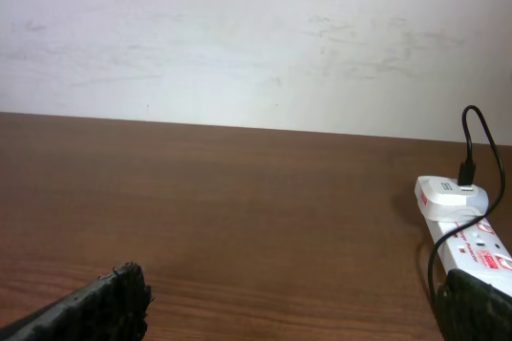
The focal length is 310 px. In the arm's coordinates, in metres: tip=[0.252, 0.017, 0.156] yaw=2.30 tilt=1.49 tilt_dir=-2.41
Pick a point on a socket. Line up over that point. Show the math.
Socket: pixel (480, 254)
Going straight down, the gripper lands: below the picture
Gap right in the picture ≈ 0.185 m
Gap up in the picture ≈ 0.161 m
Picture right, in the arm's axes = (cos(yaw), sin(yaw)) = (cos(2.30), sin(2.30)) = (-0.666, 0.746)
Picture up, in the arm's axes = (-sin(yaw), cos(yaw)) = (-0.746, -0.666)
Move = gap right * picture right + gap up * picture up = 0.185 * (-0.666, 0.746) + 0.161 * (-0.746, -0.666) = (-0.243, 0.031) m
Goal = tip + move = (0.252, 0.017) + (-0.243, 0.031) = (0.009, 0.048) m
Length of the move = sqrt((-0.243)^2 + 0.031^2) = 0.245 m
Already lined up (within 0.02 m)? 0.245 >= 0.02, so no
